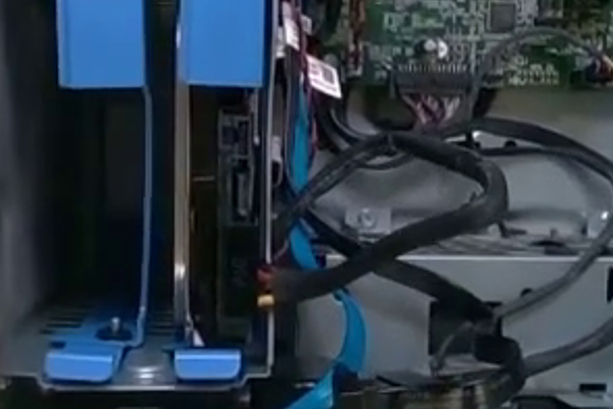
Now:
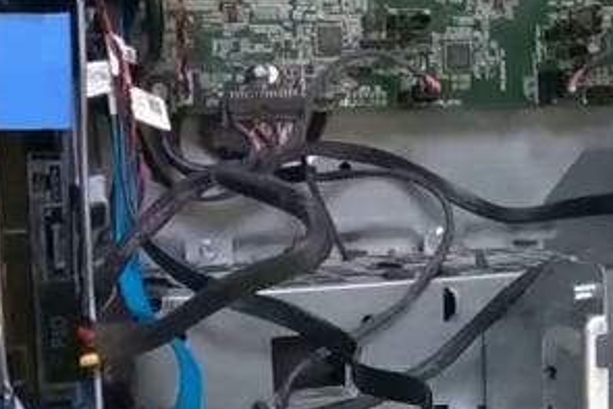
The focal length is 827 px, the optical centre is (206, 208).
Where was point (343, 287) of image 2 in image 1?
[505, 259]
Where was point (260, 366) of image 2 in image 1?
[410, 330]
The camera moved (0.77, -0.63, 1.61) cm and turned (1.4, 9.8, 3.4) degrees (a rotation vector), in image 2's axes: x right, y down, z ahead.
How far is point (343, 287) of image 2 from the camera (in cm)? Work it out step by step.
In image 1: (505, 259)
Lens distortion: small
Without the rotation = (505, 259) rotated by (-1.4, -9.8, -3.4) degrees = (356, 264)
Shift in y = 264 - 287 = -23 px
Pixels from centre = 264 - 208 = 56 px
Depth = (focal length * move down - pixels from centre * move ahead) / shift = (827 * (-0.63) - 56 * 1.61) / (-23) = (-521.01 - 90.16) / (-23) = -611.17 / (-23) = 26.6 cm
